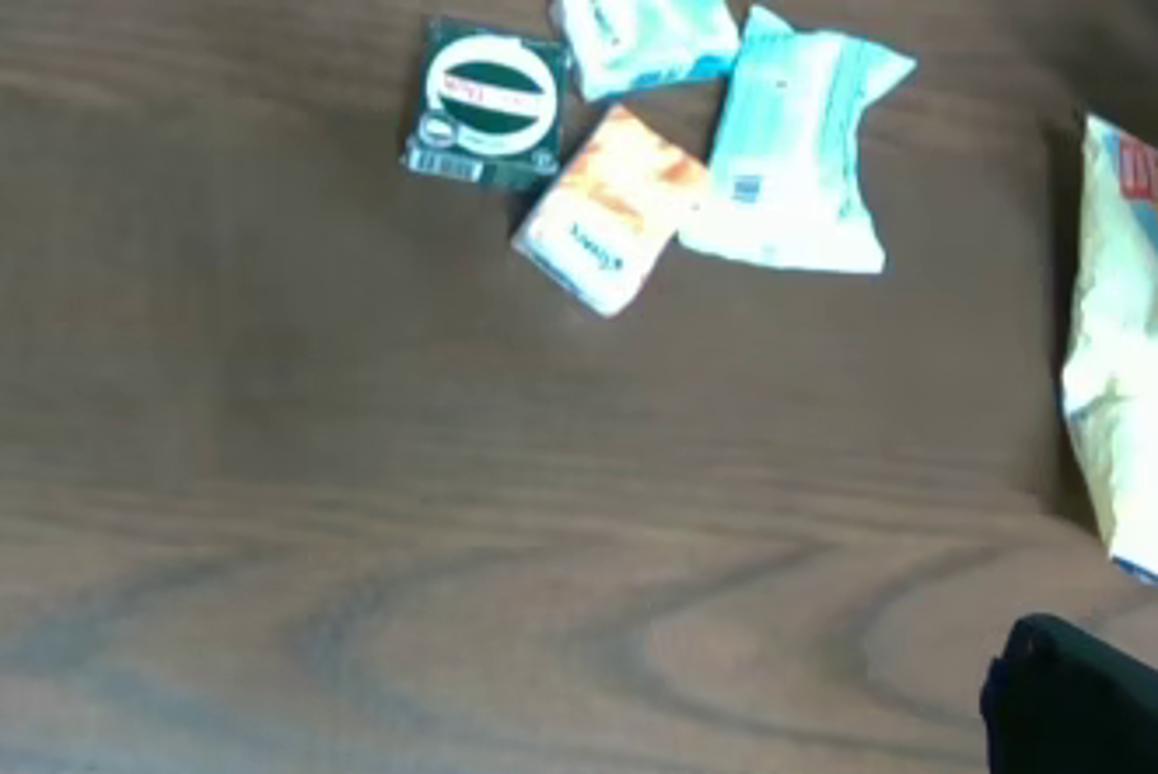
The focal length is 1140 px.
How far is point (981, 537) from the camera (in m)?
0.47
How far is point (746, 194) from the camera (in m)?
0.48
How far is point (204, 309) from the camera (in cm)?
45.6
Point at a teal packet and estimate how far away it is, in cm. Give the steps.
Location: (484, 134)
Opposite edges: (476, 184), (506, 33)
Span in pixels = √((506 - 476)² + (184 - 33)²) = 154 px
Real span ≈ 6.7 cm
Depth = focal length · real span / span in pixels = 1140 · 6.7 / 154 = 49.6 cm
